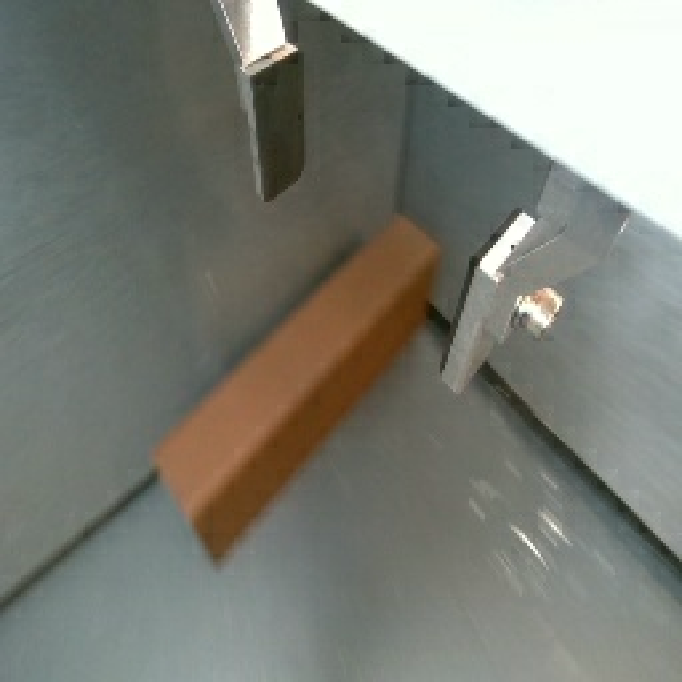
> camera to the spot at pixel (241, 302) distance pls
Give it in inches. Round it. Leave out the unit.
8
> Quick check: how far is the spot at pixel (241, 302) from the spot at pixel (587, 329), in inches? Round it. Leave out the unit.
7
> What's the camera depth reading for the spot at pixel (227, 406), in inches? Round it. Leave out the unit.
7
> Looking at this photo, is the spot at pixel (587, 329) or the spot at pixel (371, 630) farther from where the picture was taken?
spot at pixel (587, 329)
> how far apart the spot at pixel (337, 129) and the spot at pixel (371, 630)
Give it in inches. Round it. Leave out the unit.
7
> From the camera, how far is the spot at pixel (643, 483), in inches? Round it. Leave out the unit.
7
> What is the depth value of the spot at pixel (113, 150), in inches? Round it. Leave out the unit.
7
